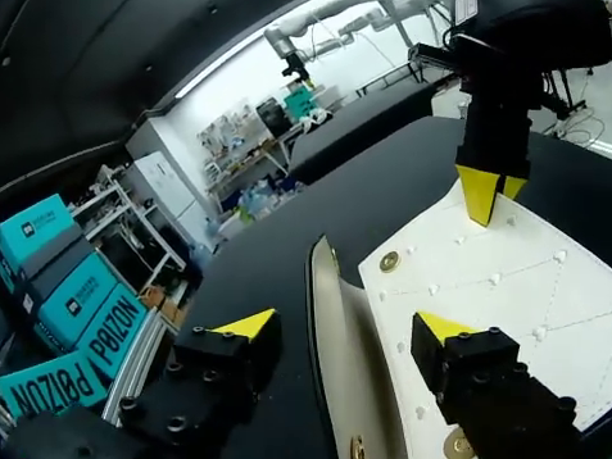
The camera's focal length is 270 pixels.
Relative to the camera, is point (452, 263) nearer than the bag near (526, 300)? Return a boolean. false
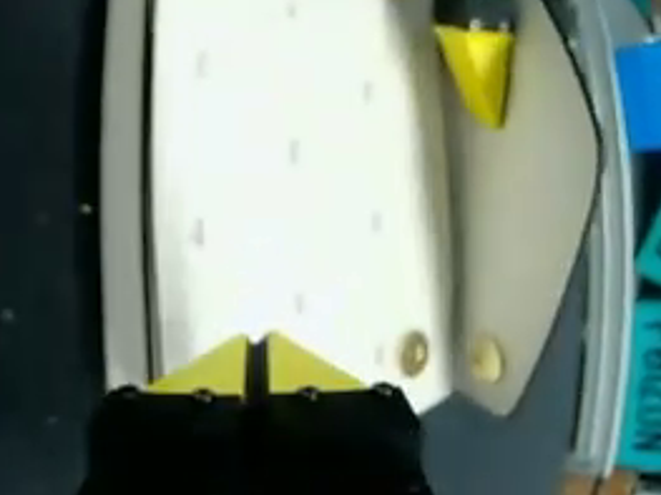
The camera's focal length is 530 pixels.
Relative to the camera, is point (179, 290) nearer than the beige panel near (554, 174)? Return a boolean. true
